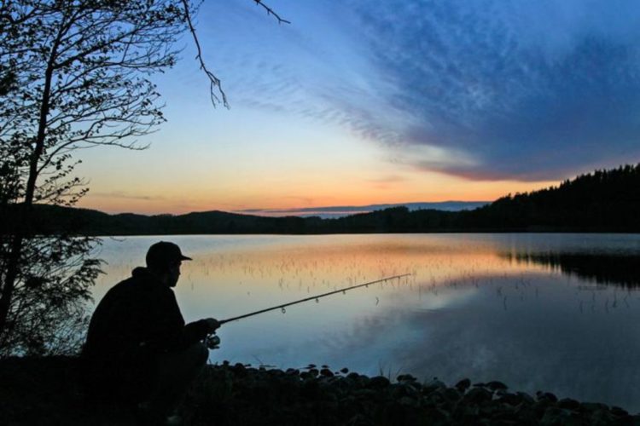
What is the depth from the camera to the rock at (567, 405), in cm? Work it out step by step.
Edges: (558, 403), (579, 406)
Real size across the view ≈ 37.4 cm
Size in pixels = √((579 - 558)² + (406 - 403)²) = 21 px
Focal length ≈ 430 px
Distance from the camera = focal length · real size / size in pixels = 430 · 37.4 / 21 = 765.8 cm
